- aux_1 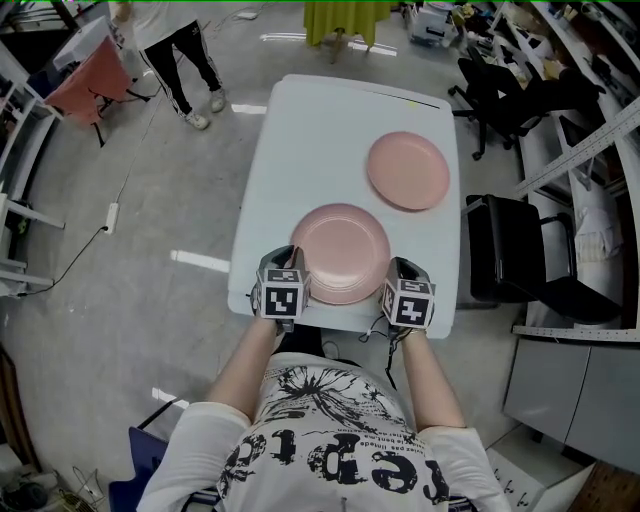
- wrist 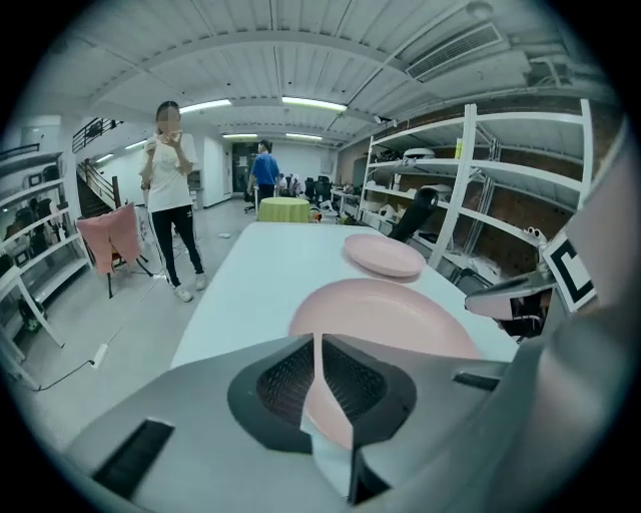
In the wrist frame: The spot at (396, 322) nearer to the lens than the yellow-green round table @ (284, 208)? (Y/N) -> Y
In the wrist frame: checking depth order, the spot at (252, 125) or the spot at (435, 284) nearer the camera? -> The spot at (435, 284) is closest.
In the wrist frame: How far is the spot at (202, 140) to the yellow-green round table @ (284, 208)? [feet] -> They're about 16.1 ft apart.
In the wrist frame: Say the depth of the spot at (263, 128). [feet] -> Depth: 14.0 ft.
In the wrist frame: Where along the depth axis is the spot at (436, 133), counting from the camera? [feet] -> It's about 4.1 ft away.
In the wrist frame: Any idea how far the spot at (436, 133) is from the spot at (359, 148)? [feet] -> roughly 12.7 ft
